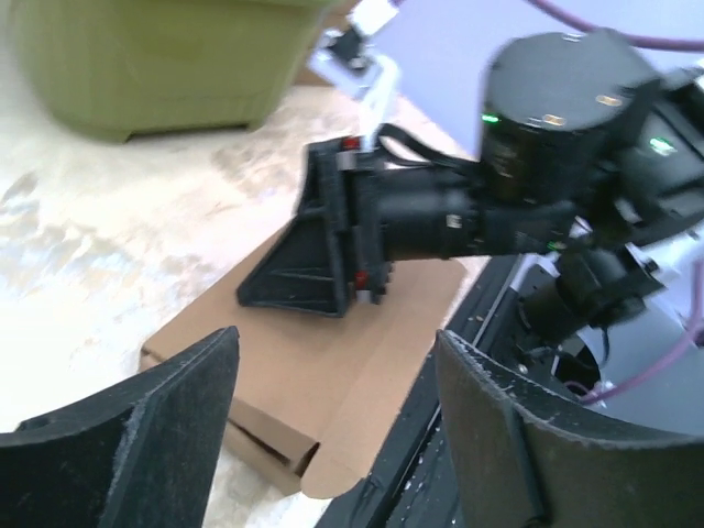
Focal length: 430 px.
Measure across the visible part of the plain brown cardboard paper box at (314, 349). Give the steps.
Real span ≈ 15.6 cm
Edges: (203, 294), (405, 394)
Apparent span = √((405 - 203)² + (394 - 294)²) = 225 px
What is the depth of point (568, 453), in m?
0.06
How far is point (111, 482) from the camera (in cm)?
7.0
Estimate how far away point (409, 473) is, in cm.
33.6
